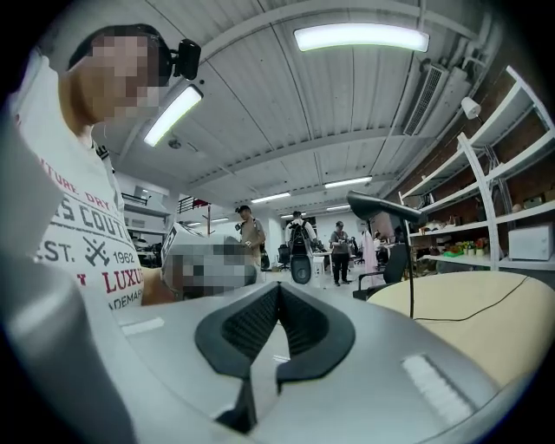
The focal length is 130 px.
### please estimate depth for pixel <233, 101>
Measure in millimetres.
Estimated at 1261 millimetres.

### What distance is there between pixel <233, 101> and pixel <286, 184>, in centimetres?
264.1 centimetres

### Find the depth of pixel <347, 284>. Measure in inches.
The camera is 112.8 inches from pixel <347, 284>.

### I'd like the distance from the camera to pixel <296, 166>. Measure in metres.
Close to 2.892 metres.

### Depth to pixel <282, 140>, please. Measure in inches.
It's 82.3 inches away.

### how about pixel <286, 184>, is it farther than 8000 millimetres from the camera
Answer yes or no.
no

